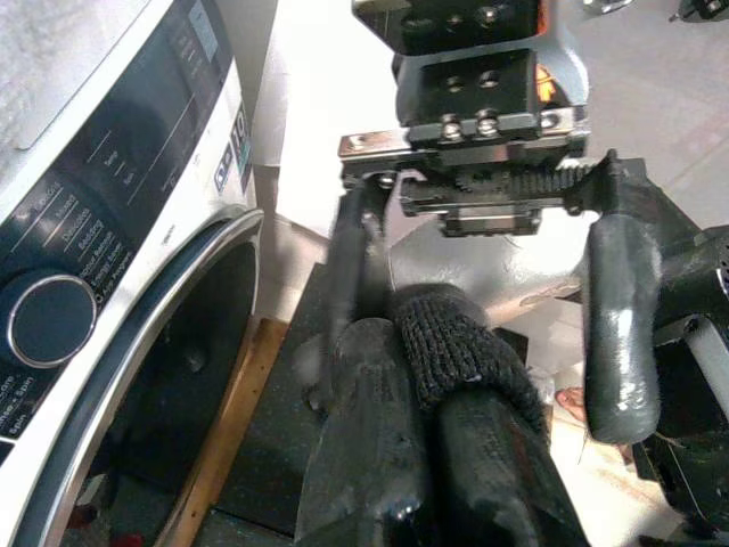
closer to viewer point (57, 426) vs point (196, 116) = Point (57, 426).
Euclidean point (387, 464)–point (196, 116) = 376 mm.
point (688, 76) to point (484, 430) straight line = 501 mm.
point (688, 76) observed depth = 424 mm.
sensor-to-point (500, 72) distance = 124 mm.
